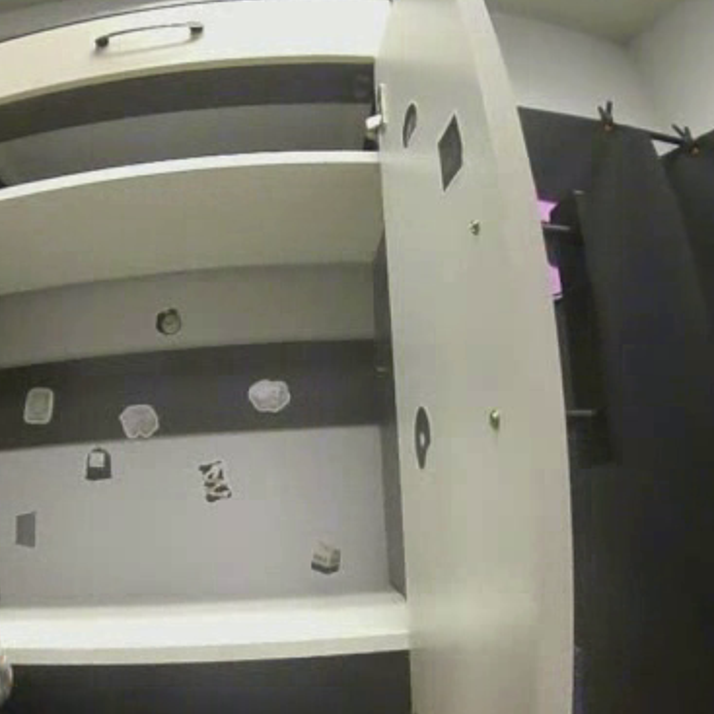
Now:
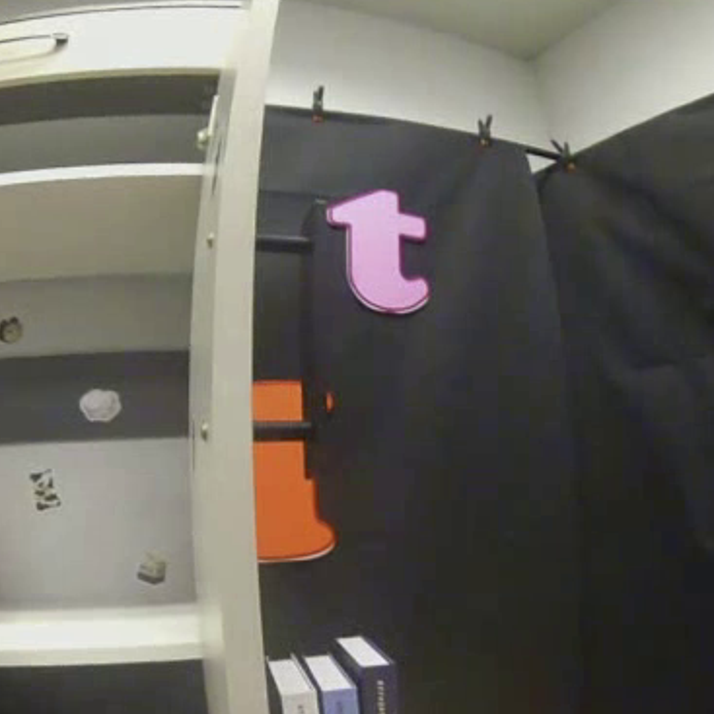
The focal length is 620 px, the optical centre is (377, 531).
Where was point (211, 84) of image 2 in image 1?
[364, 73]
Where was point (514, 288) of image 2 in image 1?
[659, 274]
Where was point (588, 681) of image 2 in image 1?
out of view
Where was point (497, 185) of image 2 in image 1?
[628, 171]
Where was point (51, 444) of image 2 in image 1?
[219, 436]
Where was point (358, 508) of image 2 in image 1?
hidden
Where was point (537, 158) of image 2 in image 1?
[661, 143]
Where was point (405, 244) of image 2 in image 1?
[545, 230]
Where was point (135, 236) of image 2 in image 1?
[294, 225]
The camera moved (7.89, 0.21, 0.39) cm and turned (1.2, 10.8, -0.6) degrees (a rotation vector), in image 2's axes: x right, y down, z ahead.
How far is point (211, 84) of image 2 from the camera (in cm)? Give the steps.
In image 1: (364, 73)
Lens distortion: too large to triangulate
Depth ≈ 49.6 cm
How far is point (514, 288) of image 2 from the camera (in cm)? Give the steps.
In image 1: (659, 274)
Lens distortion: too large to triangulate
Depth ≈ 106.5 cm
